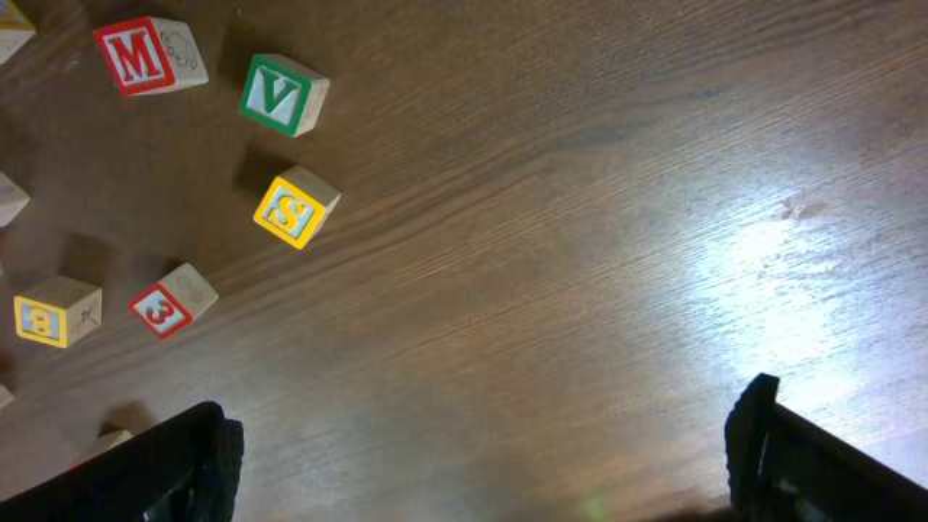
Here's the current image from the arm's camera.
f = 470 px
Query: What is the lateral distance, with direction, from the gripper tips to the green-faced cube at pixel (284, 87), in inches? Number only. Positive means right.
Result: -3.4
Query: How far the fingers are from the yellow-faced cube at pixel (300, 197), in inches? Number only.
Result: 7.4
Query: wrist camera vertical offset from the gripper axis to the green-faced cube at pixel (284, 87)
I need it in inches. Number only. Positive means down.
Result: -2.1
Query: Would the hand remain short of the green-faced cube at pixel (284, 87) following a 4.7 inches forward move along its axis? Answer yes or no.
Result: Yes.
